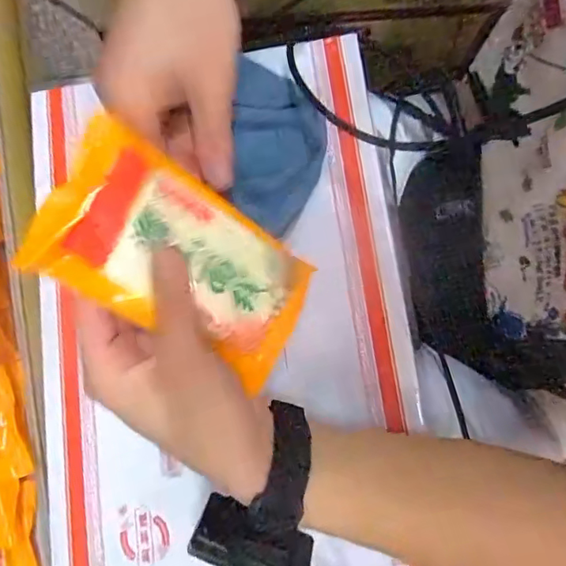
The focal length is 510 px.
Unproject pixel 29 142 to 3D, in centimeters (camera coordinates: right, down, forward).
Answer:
(-22.1, -12.3, 45.0)

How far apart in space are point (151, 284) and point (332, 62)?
25.6cm

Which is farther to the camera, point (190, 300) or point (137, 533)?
point (137, 533)

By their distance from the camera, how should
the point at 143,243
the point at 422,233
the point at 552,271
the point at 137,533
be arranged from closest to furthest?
the point at 143,243 < the point at 552,271 < the point at 137,533 < the point at 422,233

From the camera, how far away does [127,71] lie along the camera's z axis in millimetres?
280

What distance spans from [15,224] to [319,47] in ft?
0.98

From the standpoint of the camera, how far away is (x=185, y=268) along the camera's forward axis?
271 millimetres

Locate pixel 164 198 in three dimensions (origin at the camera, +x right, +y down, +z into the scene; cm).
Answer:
(-5.9, -4.3, 25.6)

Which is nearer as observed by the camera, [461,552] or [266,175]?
[461,552]

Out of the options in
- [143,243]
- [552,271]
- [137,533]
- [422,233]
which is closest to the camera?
[143,243]

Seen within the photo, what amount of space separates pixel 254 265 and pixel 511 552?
0.669 ft

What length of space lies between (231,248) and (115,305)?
6.6 centimetres

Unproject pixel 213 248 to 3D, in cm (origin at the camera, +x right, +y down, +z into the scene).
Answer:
(-3.7, -1.8, 27.3)

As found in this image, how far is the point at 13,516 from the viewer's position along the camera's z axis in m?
0.40

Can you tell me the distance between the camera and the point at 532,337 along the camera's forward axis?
0.34 metres

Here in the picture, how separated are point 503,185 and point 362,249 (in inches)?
4.37

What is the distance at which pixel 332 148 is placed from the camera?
1.276 feet

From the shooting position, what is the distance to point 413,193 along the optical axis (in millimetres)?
428

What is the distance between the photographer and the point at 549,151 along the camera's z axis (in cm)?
30.7

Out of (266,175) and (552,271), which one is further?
(266,175)

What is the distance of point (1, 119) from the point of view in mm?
443

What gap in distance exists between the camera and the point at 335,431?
1.086 ft

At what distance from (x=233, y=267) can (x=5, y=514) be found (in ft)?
0.93
